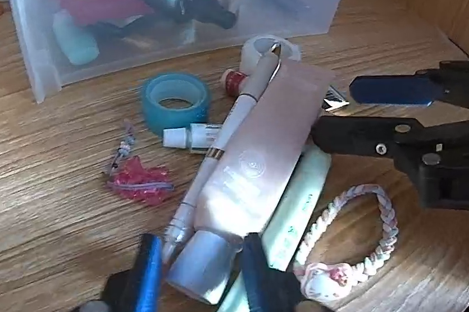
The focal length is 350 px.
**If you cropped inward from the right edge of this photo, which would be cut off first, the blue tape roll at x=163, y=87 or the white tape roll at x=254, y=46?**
the white tape roll

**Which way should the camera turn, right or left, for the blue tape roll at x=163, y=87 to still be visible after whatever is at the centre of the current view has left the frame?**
left

